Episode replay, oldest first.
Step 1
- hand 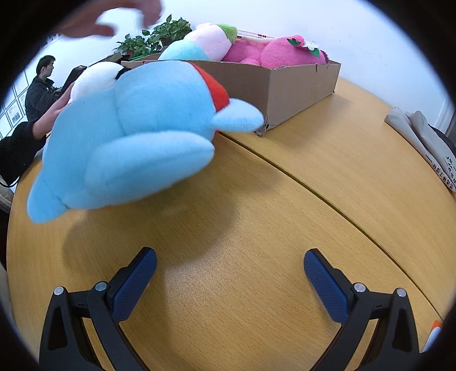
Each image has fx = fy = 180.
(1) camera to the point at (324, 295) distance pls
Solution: 7.5cm
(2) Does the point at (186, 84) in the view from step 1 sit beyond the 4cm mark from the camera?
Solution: yes
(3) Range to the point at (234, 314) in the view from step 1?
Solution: 9.0cm
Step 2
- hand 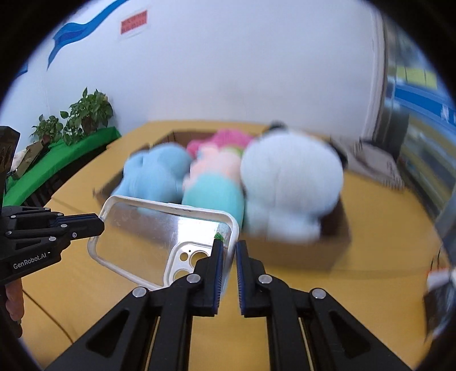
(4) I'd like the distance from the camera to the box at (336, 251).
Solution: 21.0cm
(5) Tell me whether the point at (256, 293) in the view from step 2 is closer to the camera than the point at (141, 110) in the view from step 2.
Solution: yes
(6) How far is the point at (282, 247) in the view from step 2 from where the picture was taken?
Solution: 22.0cm
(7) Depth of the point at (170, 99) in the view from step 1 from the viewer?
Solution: 8.0cm
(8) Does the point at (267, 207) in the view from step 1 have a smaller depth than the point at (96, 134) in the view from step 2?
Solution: yes
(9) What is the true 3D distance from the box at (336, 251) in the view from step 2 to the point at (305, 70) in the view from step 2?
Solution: 85.2cm
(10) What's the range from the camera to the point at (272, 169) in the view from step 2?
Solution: 22.2cm
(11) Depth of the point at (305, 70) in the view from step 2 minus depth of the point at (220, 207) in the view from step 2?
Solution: 40.1cm
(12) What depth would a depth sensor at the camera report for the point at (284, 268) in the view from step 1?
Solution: 10.7cm
